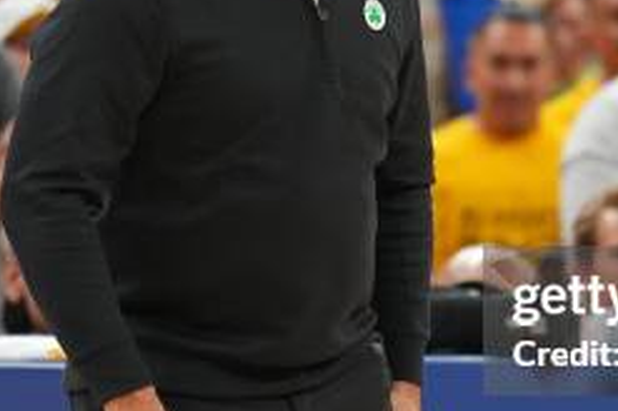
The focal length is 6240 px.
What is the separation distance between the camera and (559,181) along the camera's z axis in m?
17.6

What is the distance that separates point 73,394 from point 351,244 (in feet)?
1.47

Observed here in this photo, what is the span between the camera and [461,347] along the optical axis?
12.3m

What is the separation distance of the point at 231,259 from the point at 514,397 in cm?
294

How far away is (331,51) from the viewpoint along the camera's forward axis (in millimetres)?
8803

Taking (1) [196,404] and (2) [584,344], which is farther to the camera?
(2) [584,344]

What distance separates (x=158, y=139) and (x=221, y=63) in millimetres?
142

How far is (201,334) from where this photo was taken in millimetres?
8730

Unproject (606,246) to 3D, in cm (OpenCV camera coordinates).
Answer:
(64, 9, 1344)

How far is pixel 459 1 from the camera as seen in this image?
2068cm

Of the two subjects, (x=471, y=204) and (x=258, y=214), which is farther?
(x=471, y=204)

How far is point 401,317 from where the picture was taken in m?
9.27

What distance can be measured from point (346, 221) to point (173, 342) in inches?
12.1

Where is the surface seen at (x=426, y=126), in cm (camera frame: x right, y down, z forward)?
(17, -12, 927)

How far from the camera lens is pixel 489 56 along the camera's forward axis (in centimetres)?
1798

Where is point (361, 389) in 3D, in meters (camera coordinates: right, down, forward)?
(0.08, 0.26, 8.92)

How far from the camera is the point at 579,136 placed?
16.7 m

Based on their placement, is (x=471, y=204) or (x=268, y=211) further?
(x=471, y=204)

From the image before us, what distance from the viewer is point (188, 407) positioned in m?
8.68

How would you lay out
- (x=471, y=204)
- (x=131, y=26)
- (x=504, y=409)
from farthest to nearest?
(x=471, y=204) > (x=504, y=409) > (x=131, y=26)

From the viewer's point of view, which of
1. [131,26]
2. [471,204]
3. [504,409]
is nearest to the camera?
[131,26]

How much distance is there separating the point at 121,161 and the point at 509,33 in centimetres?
918

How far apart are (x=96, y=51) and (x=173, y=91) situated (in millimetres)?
150
